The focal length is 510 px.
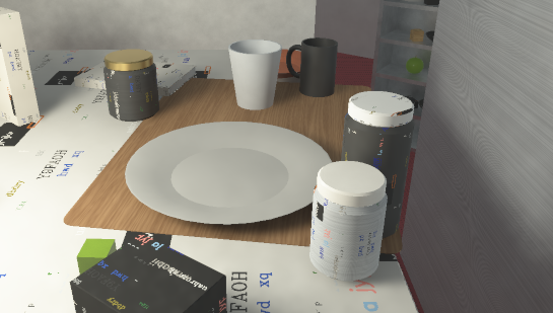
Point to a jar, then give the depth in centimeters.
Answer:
(131, 84), 78.7 centimeters

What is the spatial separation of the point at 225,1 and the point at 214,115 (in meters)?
0.48

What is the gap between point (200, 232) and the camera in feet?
1.85

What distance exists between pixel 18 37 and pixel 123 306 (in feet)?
1.82

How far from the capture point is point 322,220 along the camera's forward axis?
1.570 feet

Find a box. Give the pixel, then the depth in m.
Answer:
(5, 63), 0.748 m

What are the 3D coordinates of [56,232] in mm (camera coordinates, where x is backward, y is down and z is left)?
(-559, 85, 246)

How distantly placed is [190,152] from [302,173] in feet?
0.55

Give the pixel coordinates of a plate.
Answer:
[226, 172]

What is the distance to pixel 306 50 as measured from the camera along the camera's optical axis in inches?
35.48

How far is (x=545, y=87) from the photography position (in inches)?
30.56

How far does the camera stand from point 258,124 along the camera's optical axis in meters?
0.78

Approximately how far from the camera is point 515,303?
877 mm

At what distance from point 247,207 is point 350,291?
16.6 cm

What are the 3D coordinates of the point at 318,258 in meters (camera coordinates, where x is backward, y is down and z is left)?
(-0.502, 0.100, -0.040)

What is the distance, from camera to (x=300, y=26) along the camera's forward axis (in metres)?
1.25

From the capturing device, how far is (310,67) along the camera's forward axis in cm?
91.0
